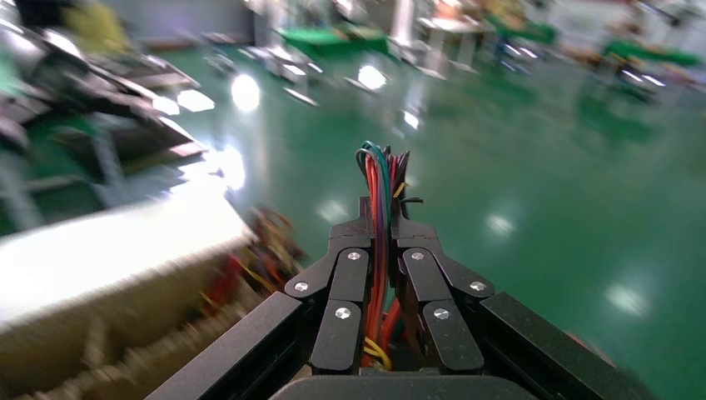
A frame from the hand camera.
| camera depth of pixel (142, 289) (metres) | 0.512 |
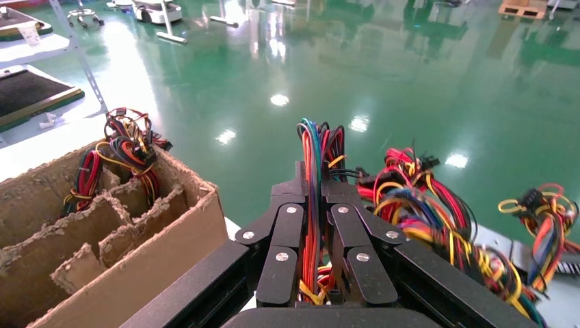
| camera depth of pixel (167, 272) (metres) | 0.396 |
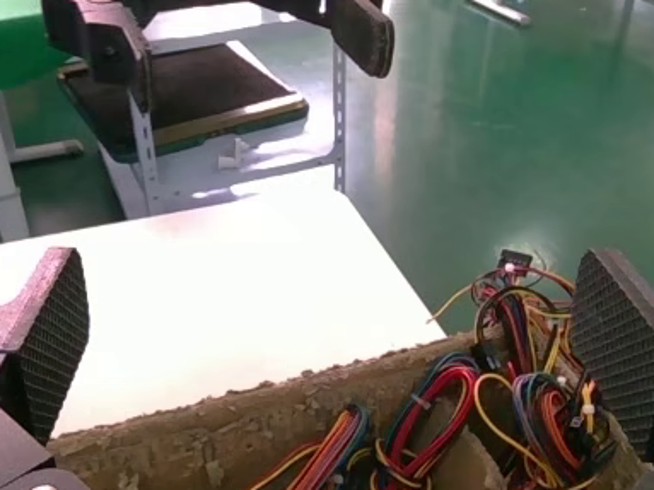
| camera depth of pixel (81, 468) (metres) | 0.429 |
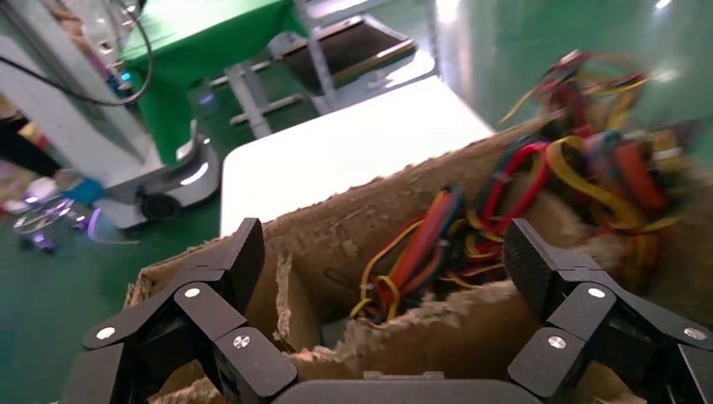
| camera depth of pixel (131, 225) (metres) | 1.943 |
